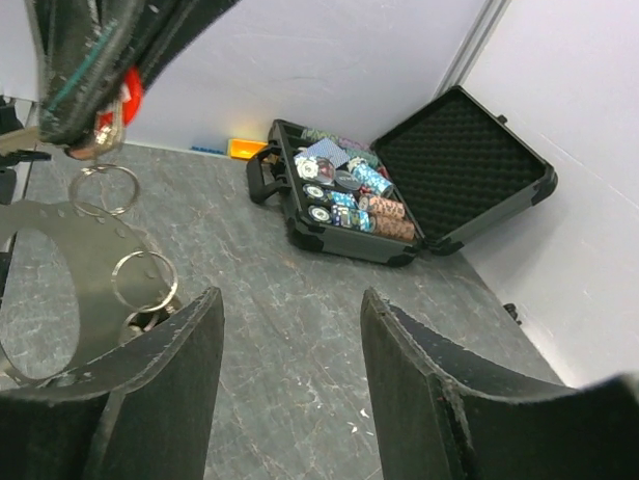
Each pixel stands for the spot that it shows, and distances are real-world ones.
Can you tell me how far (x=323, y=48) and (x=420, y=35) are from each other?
0.190m

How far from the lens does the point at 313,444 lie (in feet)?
1.402

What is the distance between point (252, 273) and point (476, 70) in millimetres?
608

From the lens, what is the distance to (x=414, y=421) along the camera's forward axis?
83 mm

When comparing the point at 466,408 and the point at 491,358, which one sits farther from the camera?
the point at 491,358

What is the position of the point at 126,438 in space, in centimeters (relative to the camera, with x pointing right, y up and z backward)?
(-2.7, -2.8, -6.1)

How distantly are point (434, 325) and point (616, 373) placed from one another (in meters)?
0.250

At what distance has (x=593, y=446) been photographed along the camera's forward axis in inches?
1.54

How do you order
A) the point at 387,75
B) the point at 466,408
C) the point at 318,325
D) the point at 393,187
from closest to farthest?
the point at 466,408 < the point at 318,325 < the point at 393,187 < the point at 387,75

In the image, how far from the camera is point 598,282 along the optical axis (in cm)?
65.6

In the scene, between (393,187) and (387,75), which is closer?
(393,187)

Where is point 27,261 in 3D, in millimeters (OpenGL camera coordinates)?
(-312, -23, -461)

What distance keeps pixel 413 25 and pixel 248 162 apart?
1.282 ft

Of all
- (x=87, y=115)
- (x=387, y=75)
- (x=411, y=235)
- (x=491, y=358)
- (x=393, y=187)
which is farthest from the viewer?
(x=387, y=75)

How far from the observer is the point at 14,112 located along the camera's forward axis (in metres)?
0.410

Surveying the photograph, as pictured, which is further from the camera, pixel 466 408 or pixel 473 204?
pixel 473 204

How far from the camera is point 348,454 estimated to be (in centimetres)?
43.3

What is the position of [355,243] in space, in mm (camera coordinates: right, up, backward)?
(52, -5, -663)

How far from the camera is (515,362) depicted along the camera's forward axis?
2.127 ft

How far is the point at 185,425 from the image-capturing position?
0.305ft

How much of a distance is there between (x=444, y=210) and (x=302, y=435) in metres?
0.443

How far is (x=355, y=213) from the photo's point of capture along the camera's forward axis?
678 mm

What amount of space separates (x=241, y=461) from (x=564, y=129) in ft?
2.187
